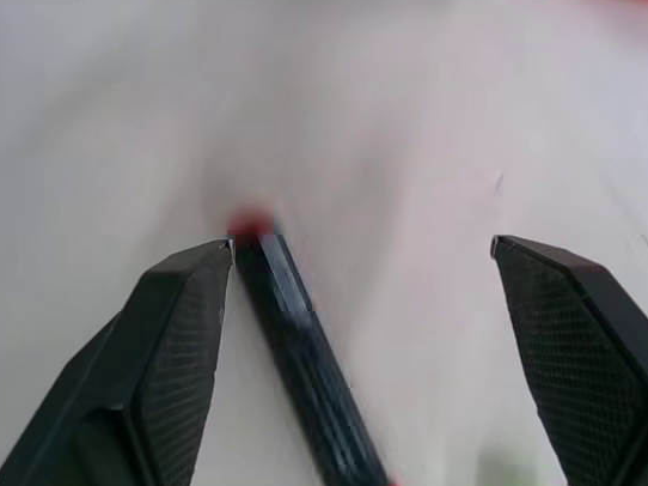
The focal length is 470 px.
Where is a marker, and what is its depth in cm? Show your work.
Location: (304, 360)
Edge pixels: (281, 377), (332, 354)
Size in pixels = √((332 - 281)² + (377 - 354)²) = 56 px
Actual size ≈ 1.9 cm
Distance from the camera = focal length × actual size / size in pixels = 470 × 1.9 / 56 = 15.9 cm
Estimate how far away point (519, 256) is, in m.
0.091
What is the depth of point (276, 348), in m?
0.159
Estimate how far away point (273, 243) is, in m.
0.174
